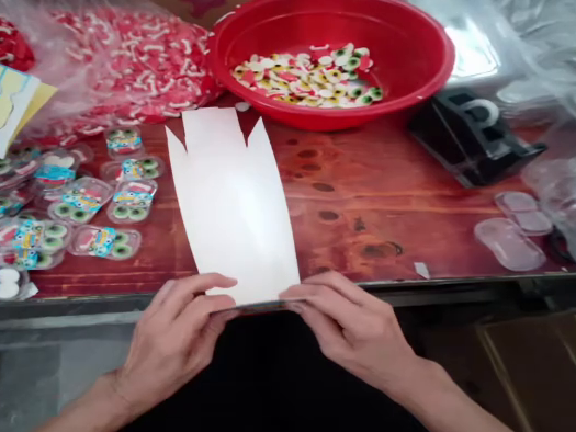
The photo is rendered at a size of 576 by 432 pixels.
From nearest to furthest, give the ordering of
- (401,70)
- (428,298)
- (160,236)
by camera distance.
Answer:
(160,236)
(401,70)
(428,298)

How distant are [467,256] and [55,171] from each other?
1.639 feet

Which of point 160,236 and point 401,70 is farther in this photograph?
point 401,70

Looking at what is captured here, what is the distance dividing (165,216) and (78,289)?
0.139 meters

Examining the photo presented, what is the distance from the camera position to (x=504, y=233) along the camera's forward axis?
445mm

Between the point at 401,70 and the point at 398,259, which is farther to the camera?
the point at 401,70

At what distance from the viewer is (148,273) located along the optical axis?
352 mm

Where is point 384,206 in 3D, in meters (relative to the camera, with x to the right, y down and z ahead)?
(0.116, -0.015, 0.448)

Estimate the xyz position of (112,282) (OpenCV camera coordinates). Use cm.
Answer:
(-18.9, 9.5, 34.3)

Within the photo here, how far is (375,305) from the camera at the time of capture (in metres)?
0.273

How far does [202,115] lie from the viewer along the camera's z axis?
484 mm

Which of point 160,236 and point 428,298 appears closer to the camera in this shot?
point 160,236

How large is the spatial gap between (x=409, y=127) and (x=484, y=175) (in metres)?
0.137

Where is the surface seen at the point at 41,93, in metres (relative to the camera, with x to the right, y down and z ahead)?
(-0.251, -0.167, 0.323)

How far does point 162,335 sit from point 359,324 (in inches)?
5.68

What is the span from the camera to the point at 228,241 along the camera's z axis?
0.380m

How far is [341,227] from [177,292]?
226 millimetres

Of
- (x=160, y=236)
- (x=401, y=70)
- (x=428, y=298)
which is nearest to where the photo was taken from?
(x=160, y=236)

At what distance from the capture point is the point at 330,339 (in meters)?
0.273

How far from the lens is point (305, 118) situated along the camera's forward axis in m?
0.432

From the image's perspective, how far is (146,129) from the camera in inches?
18.31

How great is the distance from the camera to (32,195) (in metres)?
0.371

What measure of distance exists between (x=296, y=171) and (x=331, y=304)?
10.18 inches
